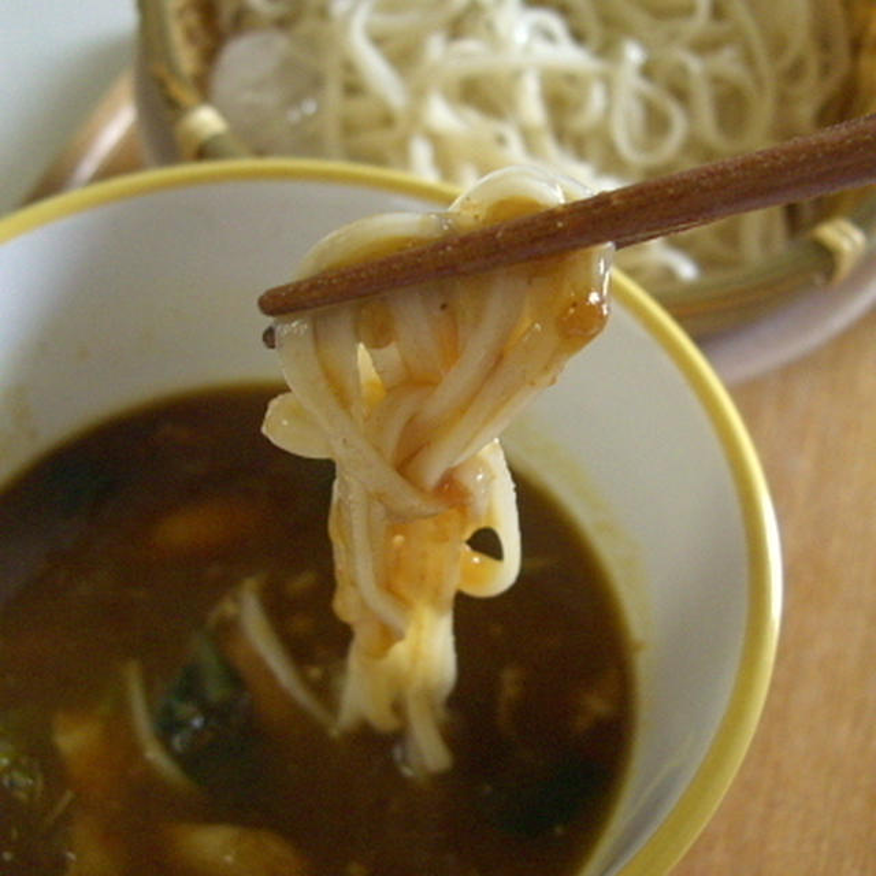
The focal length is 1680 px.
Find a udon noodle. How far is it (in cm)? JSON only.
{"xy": [424, 440], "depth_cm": 18.7}
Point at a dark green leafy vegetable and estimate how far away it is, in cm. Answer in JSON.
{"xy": [204, 711], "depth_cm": 22.4}
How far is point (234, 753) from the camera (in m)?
0.221
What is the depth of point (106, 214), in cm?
22.3
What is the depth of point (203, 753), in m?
0.220
